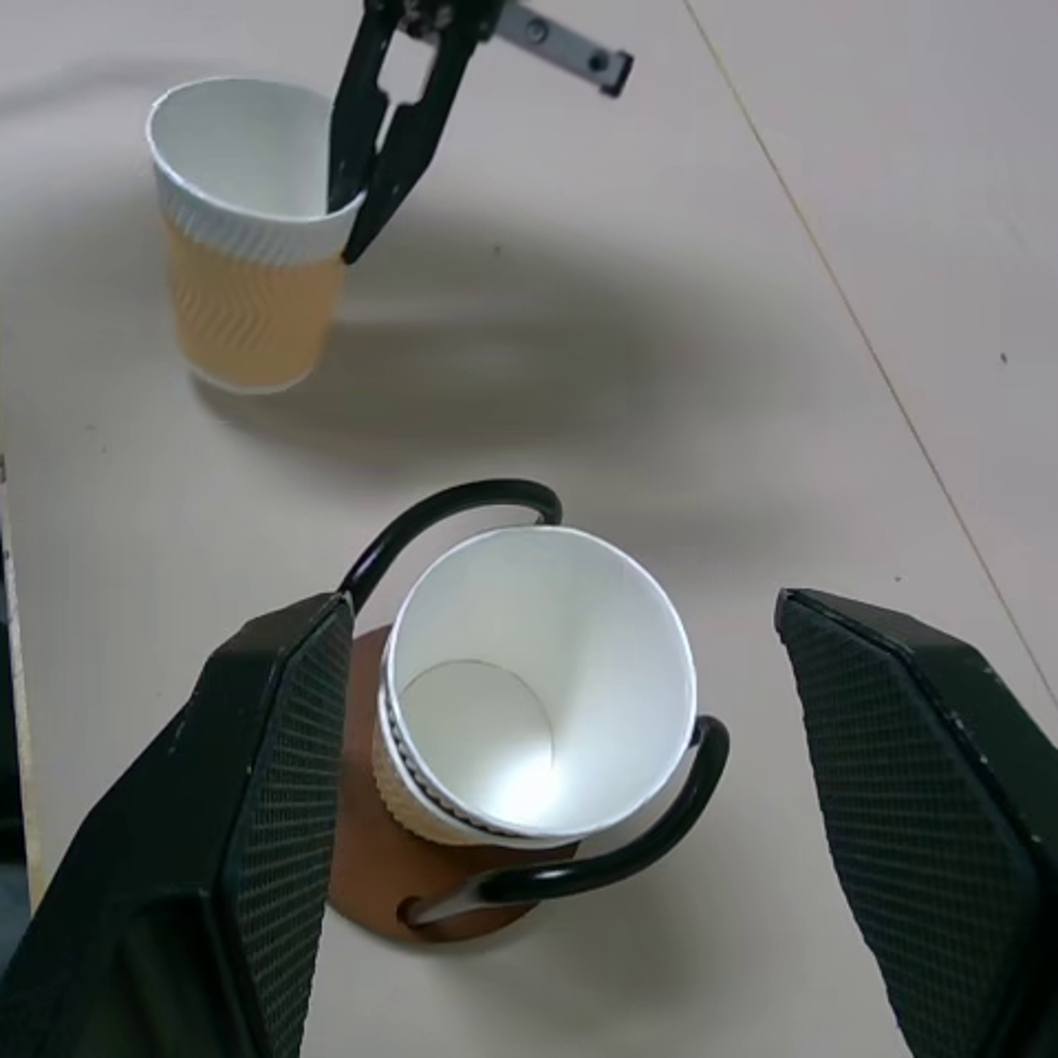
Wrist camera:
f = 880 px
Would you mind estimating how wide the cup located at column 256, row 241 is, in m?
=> 0.061 m
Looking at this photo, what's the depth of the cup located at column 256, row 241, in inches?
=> 10.4 in
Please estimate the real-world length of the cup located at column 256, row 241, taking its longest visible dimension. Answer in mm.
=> 105 mm
